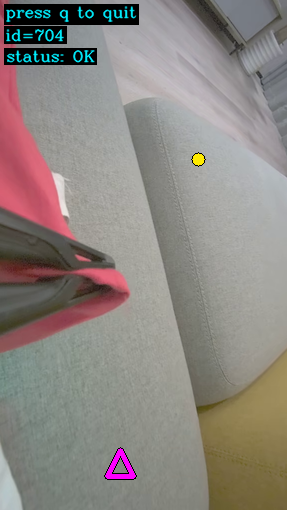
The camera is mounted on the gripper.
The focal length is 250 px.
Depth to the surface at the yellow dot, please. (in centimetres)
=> ~43.9 centimetres.
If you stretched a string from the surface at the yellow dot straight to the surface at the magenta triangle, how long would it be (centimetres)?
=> ~43.0 centimetres.
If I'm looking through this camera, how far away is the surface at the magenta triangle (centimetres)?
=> ~16.3 centimetres.
